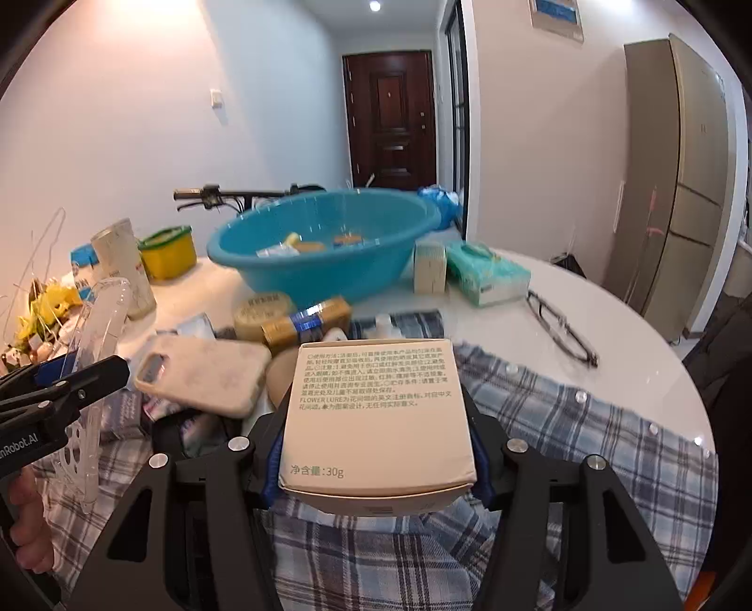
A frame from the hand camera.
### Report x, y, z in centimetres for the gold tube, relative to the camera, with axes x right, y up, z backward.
(-6.0, -0.9, -24.9)

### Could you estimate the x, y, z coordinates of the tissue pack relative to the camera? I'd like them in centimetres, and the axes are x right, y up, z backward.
(13.3, 4.4, -33.1)

